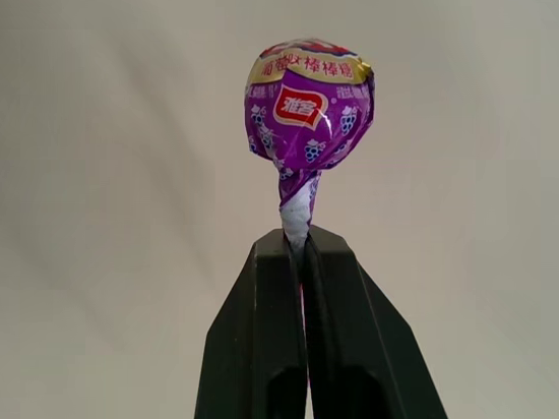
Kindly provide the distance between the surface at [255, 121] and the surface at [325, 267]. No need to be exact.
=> approximately 33 millimeters
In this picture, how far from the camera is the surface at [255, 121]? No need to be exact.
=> approximately 84 millimeters
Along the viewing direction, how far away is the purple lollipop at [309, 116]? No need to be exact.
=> approximately 80 millimeters
